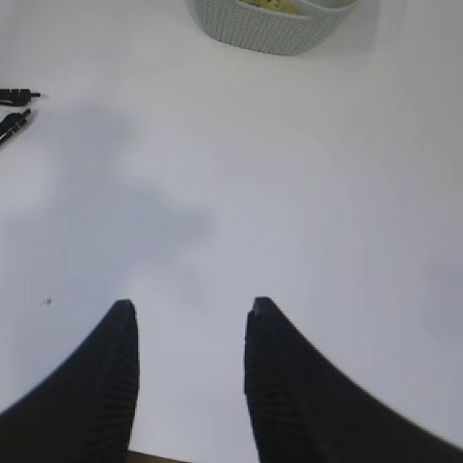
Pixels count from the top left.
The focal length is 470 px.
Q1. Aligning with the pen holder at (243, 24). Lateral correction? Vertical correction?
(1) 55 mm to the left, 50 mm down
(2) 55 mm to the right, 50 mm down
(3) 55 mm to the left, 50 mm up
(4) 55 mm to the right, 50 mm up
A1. 4

